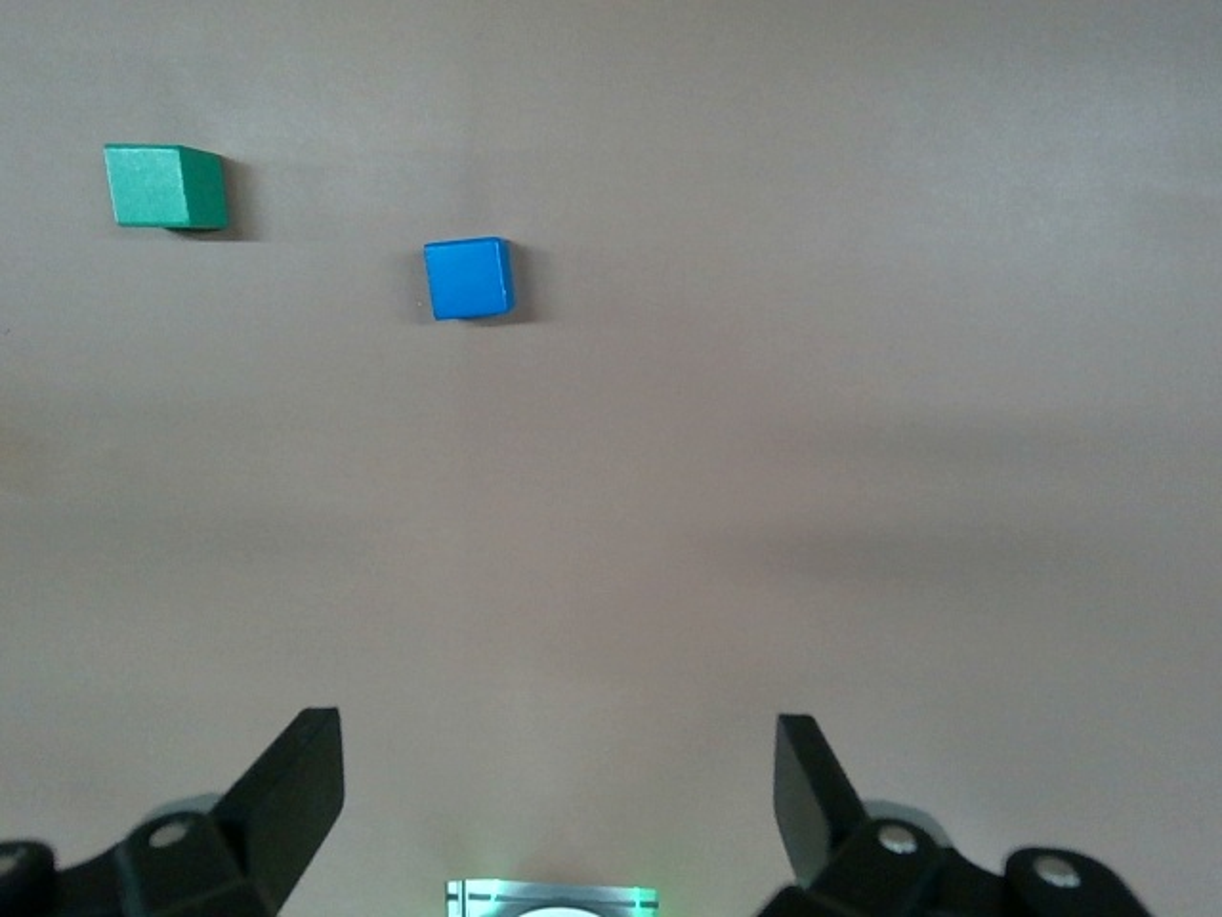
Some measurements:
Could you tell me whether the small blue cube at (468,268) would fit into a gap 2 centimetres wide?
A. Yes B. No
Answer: B. No
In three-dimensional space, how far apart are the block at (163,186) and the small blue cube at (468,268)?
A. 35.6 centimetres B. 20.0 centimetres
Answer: B. 20.0 centimetres
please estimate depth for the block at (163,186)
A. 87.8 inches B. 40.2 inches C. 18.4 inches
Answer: C. 18.4 inches
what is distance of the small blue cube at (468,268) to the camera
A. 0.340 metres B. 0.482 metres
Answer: B. 0.482 metres
